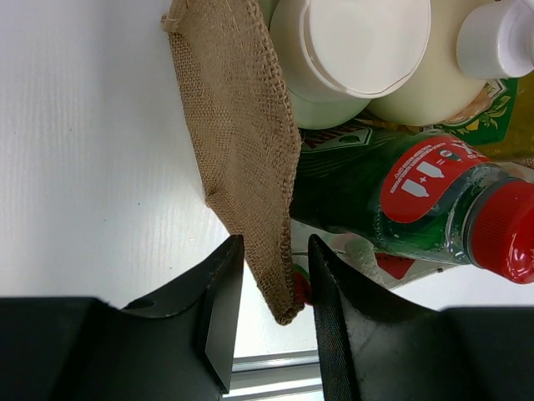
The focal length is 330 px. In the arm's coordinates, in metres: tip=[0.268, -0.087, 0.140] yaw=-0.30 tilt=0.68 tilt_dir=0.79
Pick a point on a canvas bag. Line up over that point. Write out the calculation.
Canvas bag: pixel (244, 56)
Going straight down, the gripper lands at: (273, 243)
Error right in the image ≈ -0.013 m
Error up in the image ≈ 0.078 m
Image right, in the arm's axes = (cos(yaw), sin(yaw)) = (cos(-0.30), sin(-0.30)) = (0.955, -0.296)
Image up, in the arm's axes = (-sin(yaw), cos(yaw)) = (0.296, 0.955)
Move = error right × image right + error up × image up = -0.013 × (0.955, -0.296) + 0.078 × (0.296, 0.955) = (0.011, 0.078) m
Goal = tip + move = (0.268, -0.087) + (0.011, 0.078) = (0.279, -0.009) m
Distance to move = √(0.011² + 0.078²) = 0.079 m
Lined up to begin with (within 0.02 m)? 0.079 ≥ 0.02, so no
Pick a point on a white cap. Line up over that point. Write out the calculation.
White cap: pixel (496, 37)
Going straight down, the gripper lands at: (273, 243)
Error right in the image ≈ 0.080 m
Error up in the image ≈ 0.086 m
Image right, in the arm's axes = (cos(yaw), sin(yaw)) = (cos(-0.30), sin(-0.30)) = (0.955, -0.296)
Image up, in the arm's axes = (-sin(yaw), cos(yaw)) = (0.296, 0.955)
Move = error right × image right + error up × image up = 0.080 × (0.955, -0.296) + 0.086 × (0.296, 0.955) = (0.102, 0.058) m
Goal = tip + move = (0.268, -0.087) + (0.102, 0.058) = (0.370, -0.029) m
Distance to move = √(0.102² + 0.058²) = 0.117 m
Lined up to begin with (within 0.02 m)? 0.117 ≥ 0.02, so no
